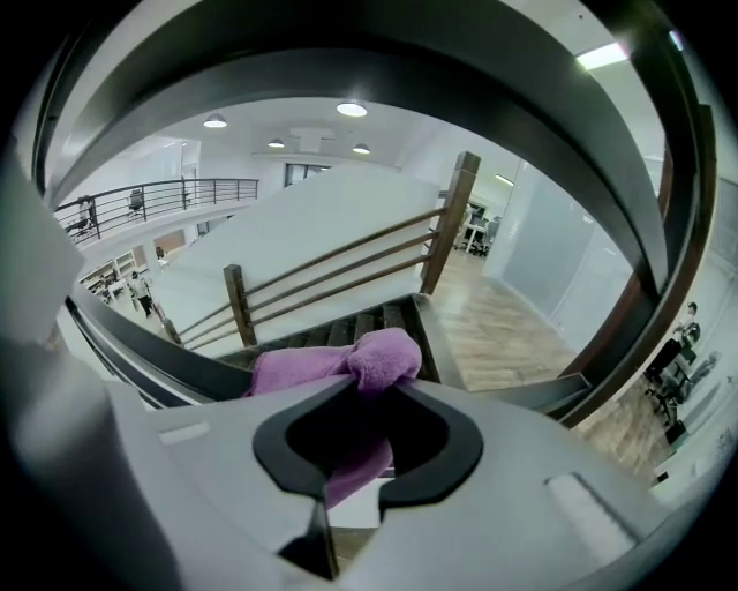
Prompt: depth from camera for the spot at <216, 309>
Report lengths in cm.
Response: About 185.0 cm

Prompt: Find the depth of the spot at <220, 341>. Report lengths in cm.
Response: About 205.4 cm

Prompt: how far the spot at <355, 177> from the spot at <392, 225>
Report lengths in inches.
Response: About 19.8 in

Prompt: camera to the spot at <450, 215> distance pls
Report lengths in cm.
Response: About 124.6 cm

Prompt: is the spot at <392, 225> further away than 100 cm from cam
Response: Yes

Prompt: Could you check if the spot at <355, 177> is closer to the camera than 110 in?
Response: Yes

